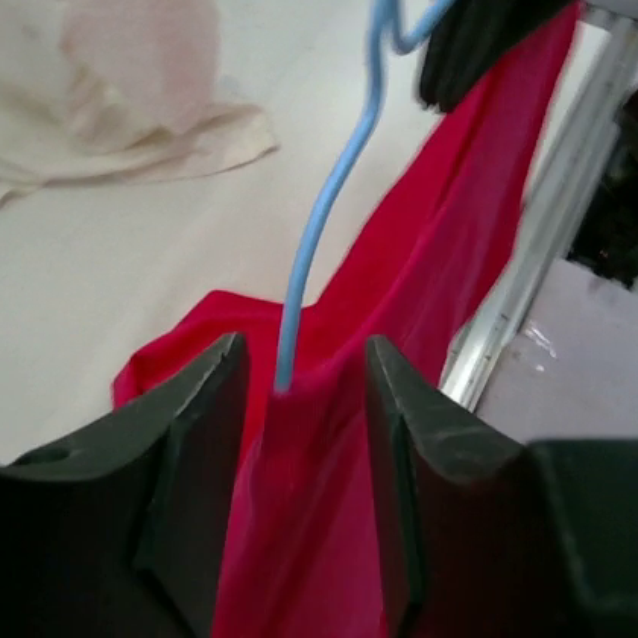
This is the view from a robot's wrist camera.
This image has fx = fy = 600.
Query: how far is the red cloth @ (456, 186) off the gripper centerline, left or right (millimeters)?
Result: right 50 millimeters
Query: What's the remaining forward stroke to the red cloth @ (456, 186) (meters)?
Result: 0.073 meters
